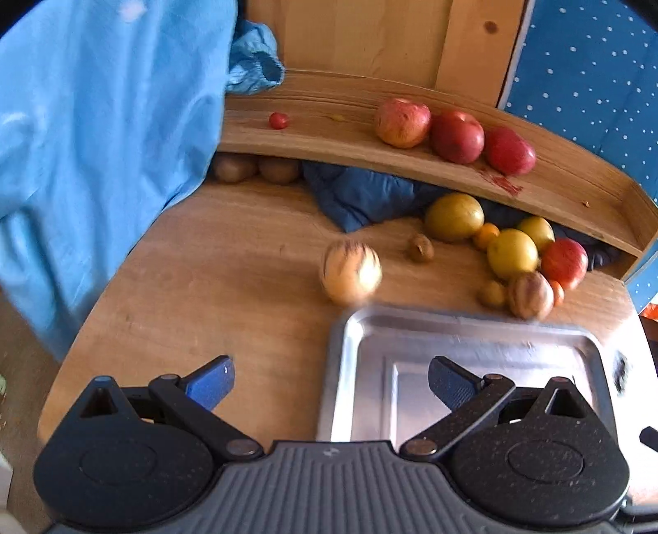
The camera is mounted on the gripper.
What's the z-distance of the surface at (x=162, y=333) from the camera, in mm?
The surface at (x=162, y=333) sits about 234 mm away.
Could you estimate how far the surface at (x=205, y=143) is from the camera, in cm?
The depth is 31.8 cm.
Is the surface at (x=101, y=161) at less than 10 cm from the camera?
no
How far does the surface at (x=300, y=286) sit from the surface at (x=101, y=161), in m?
Roughly 0.237 m.
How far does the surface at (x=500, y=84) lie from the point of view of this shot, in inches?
Maybe 11.4 in.
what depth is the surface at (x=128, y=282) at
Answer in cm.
It's roughly 26.1 cm from the lens.
